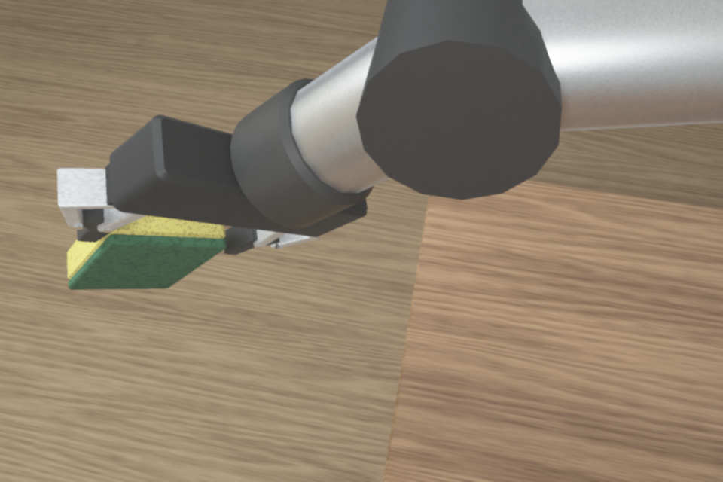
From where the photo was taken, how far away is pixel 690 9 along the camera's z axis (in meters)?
0.182

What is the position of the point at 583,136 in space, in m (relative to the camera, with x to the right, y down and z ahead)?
(0.685, -0.322, 1.823)

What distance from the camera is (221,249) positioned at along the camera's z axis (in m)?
0.363

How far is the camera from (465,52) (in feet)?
0.585

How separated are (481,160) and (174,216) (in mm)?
156

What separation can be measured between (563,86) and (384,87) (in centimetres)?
6.0

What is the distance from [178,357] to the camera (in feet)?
4.372

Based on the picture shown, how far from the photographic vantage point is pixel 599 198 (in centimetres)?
59.7

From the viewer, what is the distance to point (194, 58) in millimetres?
2020

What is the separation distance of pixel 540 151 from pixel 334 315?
4.036ft

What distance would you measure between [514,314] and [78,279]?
0.342 meters

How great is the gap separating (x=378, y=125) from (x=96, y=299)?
1386 mm

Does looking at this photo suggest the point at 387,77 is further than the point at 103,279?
No

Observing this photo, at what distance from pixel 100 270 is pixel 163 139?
153mm

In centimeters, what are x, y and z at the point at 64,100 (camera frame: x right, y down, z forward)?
(-93.9, -44.4, 186.7)

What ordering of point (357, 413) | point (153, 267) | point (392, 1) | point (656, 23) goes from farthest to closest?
1. point (357, 413)
2. point (153, 267)
3. point (392, 1)
4. point (656, 23)

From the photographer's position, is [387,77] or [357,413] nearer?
[387,77]

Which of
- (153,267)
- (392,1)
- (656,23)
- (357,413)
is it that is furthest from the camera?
(357,413)

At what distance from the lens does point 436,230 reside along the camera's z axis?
22.28 inches

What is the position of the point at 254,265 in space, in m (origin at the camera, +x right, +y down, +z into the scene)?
(-0.269, 0.062, 1.494)

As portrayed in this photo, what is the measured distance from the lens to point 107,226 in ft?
0.994

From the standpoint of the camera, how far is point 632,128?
185.3 cm

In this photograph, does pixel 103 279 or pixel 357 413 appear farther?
pixel 357 413
